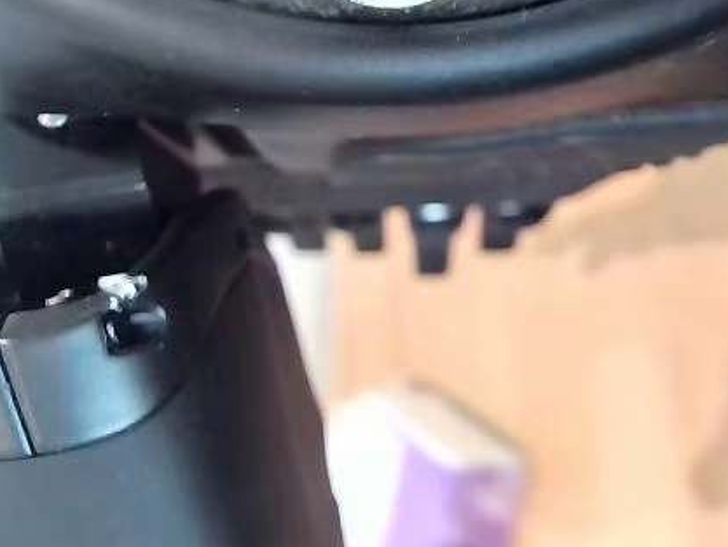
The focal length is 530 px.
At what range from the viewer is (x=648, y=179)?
0.794 feet

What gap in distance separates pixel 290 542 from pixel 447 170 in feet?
0.171

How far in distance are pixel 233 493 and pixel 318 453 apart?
21 mm

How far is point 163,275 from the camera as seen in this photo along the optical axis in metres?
0.054

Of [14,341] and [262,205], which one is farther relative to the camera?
[262,205]

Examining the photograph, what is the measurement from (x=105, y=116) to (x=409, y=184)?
3.9 centimetres

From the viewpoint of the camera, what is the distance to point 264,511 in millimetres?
62

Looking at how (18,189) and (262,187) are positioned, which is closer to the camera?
(18,189)

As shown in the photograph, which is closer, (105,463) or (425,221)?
(105,463)

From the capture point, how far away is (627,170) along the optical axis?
0.240 feet

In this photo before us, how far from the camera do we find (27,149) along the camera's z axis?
0.186 ft

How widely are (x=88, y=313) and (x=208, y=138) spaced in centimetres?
2.6

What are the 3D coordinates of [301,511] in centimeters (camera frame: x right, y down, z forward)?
(-0.8, 3.2, 6.8)

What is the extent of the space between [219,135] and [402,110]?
2.4 centimetres

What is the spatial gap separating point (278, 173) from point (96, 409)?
0.039m

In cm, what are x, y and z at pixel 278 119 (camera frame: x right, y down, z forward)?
(-0.9, -1.6, 5.4)

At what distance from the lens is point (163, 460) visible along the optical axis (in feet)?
0.174

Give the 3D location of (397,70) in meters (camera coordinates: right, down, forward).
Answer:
(0.003, -0.018, 0.049)

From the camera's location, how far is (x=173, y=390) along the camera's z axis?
0.053m

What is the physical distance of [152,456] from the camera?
0.173 ft

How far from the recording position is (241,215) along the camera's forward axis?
68 millimetres
